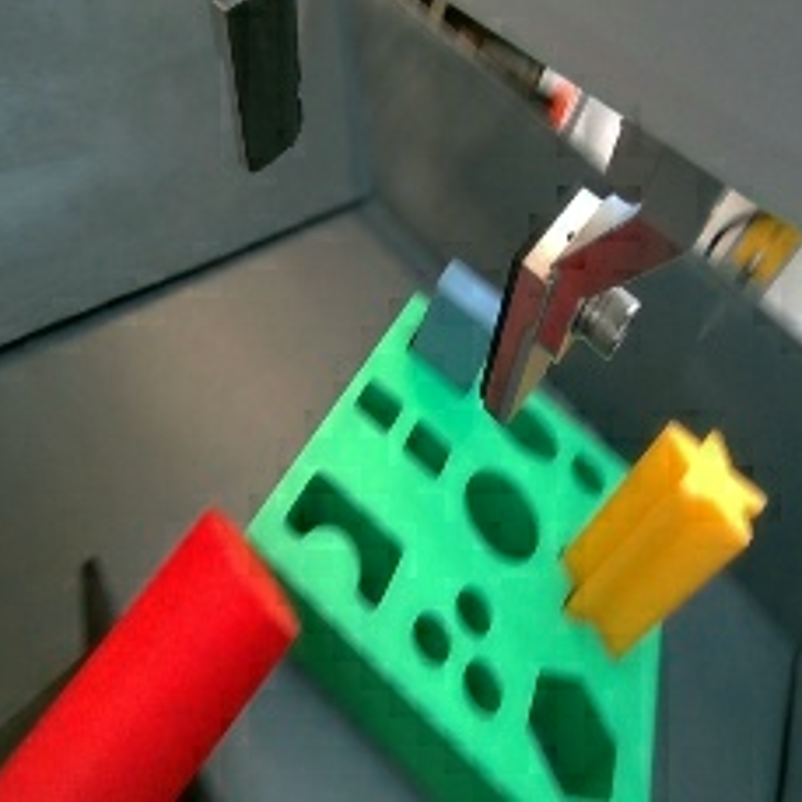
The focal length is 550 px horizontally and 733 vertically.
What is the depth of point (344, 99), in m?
0.59
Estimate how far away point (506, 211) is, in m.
0.53
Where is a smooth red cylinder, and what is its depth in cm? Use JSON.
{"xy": [145, 712], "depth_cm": 17.6}
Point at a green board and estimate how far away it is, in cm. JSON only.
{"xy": [415, 541], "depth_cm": 32.0}
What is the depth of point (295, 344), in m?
0.45
